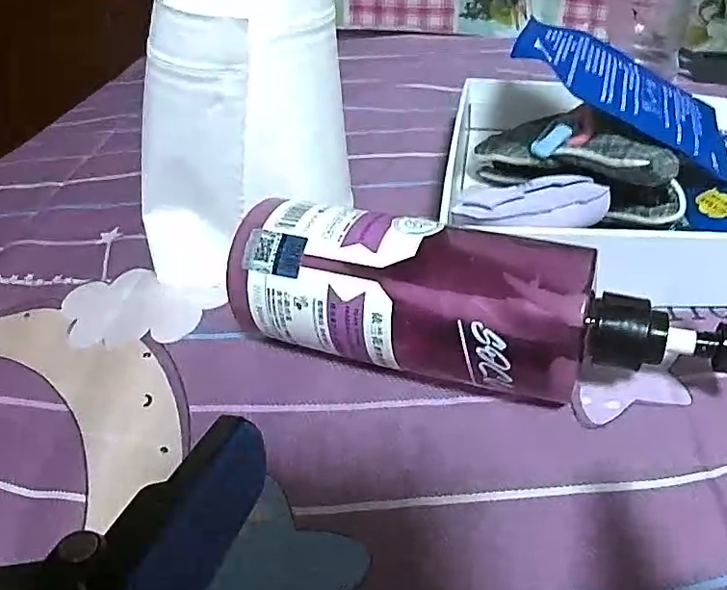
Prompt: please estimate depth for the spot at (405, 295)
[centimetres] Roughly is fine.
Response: Looks like 19 centimetres.

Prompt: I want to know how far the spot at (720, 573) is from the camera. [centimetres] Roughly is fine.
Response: Maybe 14 centimetres.

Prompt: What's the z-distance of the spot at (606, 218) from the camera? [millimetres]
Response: About 245 millimetres from the camera.

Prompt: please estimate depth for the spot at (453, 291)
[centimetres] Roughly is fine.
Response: The depth is 19 centimetres.

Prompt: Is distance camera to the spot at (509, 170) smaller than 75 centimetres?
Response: yes

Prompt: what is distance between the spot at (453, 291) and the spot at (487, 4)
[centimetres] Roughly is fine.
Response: It comes to 53 centimetres.

